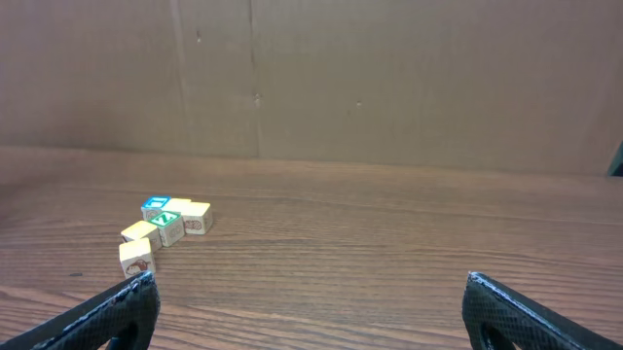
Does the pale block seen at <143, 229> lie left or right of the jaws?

left

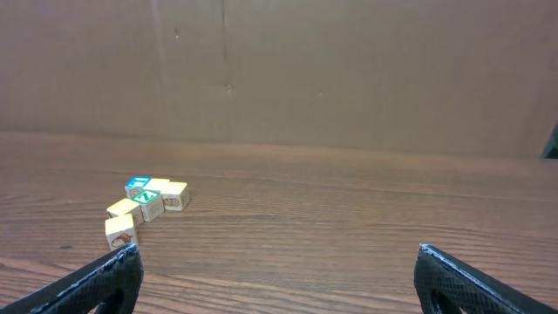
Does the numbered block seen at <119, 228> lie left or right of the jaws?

left

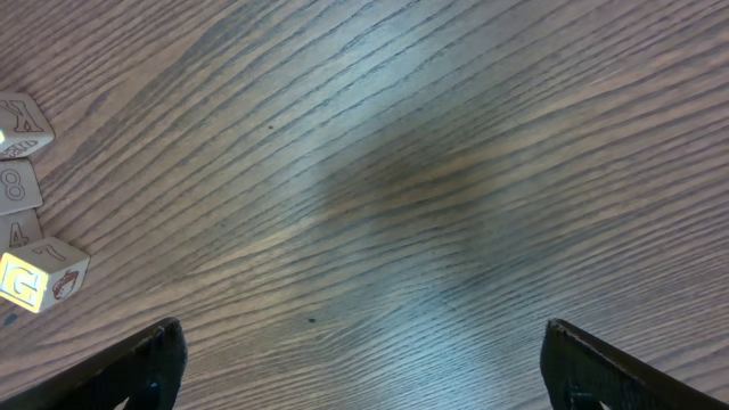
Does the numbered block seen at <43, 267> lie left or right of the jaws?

left

